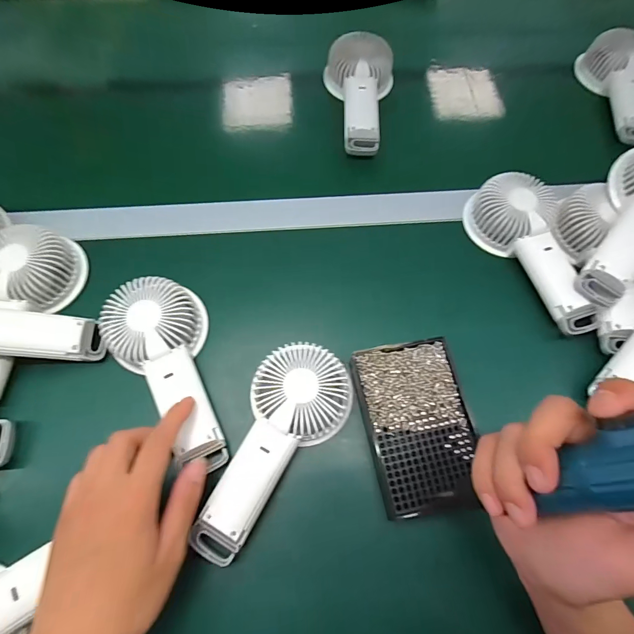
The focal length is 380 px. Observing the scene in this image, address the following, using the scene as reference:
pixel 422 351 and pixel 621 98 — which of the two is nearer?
pixel 422 351

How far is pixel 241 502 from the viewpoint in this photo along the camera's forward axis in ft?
0.945

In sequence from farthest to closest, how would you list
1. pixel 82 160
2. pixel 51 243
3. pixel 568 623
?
pixel 82 160
pixel 51 243
pixel 568 623

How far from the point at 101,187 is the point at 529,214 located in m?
1.218

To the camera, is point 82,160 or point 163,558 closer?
point 163,558

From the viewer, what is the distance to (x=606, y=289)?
0.347m

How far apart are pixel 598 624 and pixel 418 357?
20.5 centimetres

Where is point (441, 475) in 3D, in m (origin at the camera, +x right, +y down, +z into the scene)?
(0.103, 0.131, 0.314)

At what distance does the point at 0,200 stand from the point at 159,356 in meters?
0.963

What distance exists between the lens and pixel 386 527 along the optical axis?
31.1 centimetres

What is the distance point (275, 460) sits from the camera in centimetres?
29.9

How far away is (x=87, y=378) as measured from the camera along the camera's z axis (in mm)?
419

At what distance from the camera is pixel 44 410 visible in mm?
372

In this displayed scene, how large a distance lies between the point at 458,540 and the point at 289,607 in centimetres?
14.0

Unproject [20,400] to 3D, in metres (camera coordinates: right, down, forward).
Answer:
(-0.275, 0.078, 0.353)

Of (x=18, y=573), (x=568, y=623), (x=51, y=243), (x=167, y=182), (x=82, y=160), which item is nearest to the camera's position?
(x=568, y=623)

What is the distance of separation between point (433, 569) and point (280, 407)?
0.171 meters

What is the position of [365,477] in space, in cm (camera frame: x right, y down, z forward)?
(4.2, 13.8, 32.7)

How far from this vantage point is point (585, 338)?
369 millimetres

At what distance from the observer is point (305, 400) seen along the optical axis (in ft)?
1.017

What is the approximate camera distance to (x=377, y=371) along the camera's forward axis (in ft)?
1.114

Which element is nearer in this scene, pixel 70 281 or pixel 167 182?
pixel 70 281

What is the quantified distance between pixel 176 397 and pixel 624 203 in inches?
17.88
